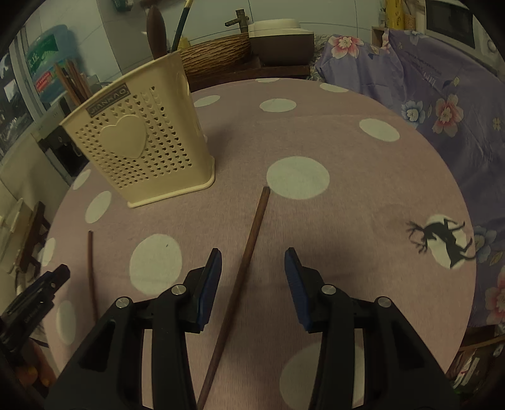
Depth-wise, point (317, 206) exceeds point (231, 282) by 1.2 inches.
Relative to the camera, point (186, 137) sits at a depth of 6.9 inches.
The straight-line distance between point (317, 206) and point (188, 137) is 5.8 inches.
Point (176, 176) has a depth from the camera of 8.3 inches.
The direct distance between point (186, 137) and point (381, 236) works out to 8.3 inches.
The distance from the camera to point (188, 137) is 7.0 inches.
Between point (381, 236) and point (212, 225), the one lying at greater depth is point (212, 225).
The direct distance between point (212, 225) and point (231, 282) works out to 2.5 inches.
